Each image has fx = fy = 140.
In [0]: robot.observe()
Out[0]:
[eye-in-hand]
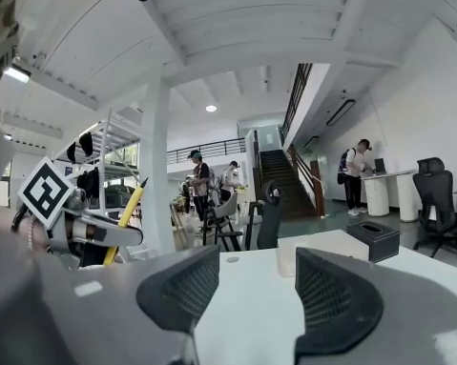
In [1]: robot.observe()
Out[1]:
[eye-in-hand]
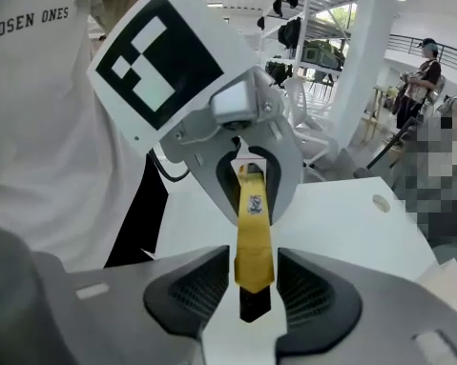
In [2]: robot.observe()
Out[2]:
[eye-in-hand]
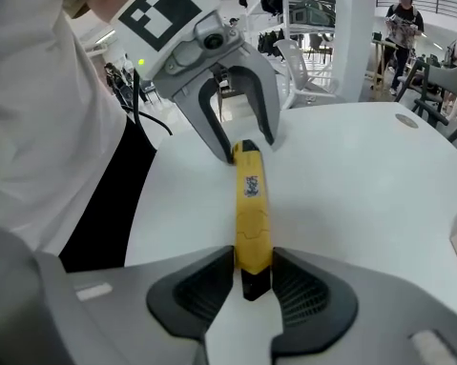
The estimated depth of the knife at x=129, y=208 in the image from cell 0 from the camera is 0.2 m.
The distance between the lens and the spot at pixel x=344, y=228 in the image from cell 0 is 1.8 m.
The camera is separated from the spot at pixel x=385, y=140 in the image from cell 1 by 1.5 m.
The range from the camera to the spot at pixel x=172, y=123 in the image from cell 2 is 1.9 m.
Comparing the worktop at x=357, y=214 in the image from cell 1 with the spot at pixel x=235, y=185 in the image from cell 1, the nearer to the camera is the spot at pixel x=235, y=185 in the image from cell 1.
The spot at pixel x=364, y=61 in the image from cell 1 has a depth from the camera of 0.6 m.
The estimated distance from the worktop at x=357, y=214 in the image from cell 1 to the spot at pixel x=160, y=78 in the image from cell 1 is 0.4 m.
